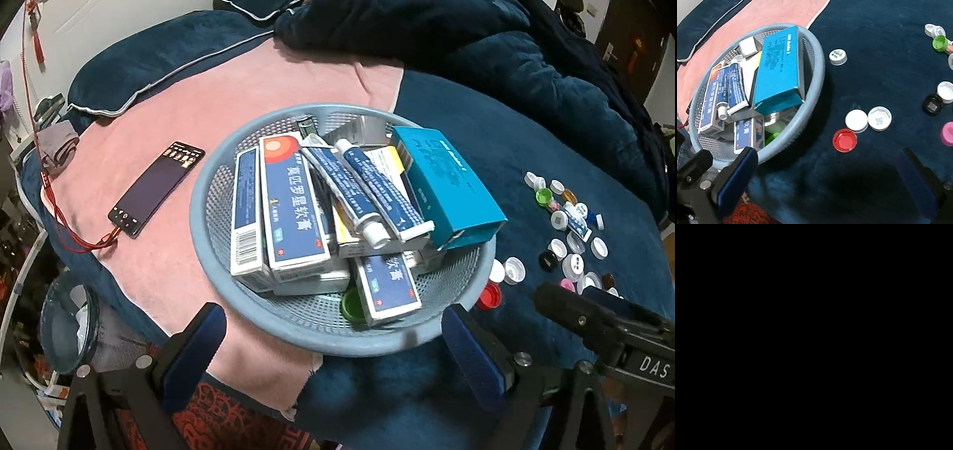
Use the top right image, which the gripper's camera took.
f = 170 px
* **camera proximity point column 907, row 75 vs point column 711, row 213:** point column 711, row 213
* **estimated depth of the red cap at column 844, row 140:** 21.3 centimeters
* **range to the navy blanket at column 881, row 14:** 30.5 centimeters
* **depth of point column 869, row 59:** 25.9 centimeters
